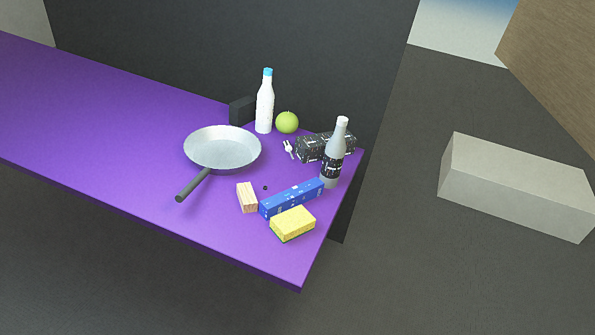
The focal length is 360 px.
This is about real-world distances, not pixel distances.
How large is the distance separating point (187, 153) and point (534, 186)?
2.194m

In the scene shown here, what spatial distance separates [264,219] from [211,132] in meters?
0.406

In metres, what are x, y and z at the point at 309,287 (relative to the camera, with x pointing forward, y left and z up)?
(1.787, -0.061, -0.594)

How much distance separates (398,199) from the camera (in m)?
2.408

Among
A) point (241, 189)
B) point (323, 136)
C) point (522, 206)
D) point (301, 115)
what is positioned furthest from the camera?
point (522, 206)

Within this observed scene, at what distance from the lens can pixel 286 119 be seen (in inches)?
49.67

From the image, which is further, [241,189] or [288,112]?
[288,112]

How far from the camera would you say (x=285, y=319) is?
164.0 cm

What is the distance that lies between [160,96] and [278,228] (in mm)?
825

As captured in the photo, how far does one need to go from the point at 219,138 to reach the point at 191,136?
0.332ft

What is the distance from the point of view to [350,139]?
4.026 feet

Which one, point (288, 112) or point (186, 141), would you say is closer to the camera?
point (186, 141)

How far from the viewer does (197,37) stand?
5.452ft

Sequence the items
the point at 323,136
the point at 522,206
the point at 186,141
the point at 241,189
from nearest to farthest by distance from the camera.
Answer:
the point at 241,189
the point at 186,141
the point at 323,136
the point at 522,206

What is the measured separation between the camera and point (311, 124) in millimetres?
1684

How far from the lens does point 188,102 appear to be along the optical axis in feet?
4.593

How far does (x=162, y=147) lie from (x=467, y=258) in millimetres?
1782

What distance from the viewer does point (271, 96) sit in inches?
47.98

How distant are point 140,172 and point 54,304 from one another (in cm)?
96.7

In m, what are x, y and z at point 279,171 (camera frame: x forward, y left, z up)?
(1.141, 0.058, -0.012)

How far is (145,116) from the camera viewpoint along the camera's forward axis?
128.4 centimetres

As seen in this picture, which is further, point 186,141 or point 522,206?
point 522,206

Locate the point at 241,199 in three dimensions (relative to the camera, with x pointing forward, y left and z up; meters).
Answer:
(0.980, 0.153, -0.088)
